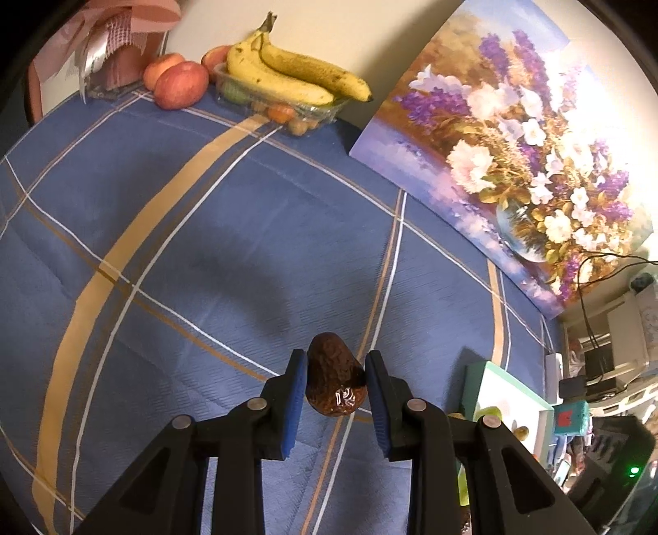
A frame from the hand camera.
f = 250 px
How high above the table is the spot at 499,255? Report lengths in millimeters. 18
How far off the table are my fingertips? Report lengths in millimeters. 69
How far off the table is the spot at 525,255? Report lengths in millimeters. 54
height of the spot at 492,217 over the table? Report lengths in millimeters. 56
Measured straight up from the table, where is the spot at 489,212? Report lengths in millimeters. 59
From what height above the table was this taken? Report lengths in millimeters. 191
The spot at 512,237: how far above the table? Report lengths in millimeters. 58
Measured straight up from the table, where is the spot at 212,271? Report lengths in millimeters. 0
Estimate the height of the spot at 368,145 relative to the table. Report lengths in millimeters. 25
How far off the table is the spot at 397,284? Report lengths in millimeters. 0
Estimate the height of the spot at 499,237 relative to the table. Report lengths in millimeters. 40
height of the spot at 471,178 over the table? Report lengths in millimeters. 77
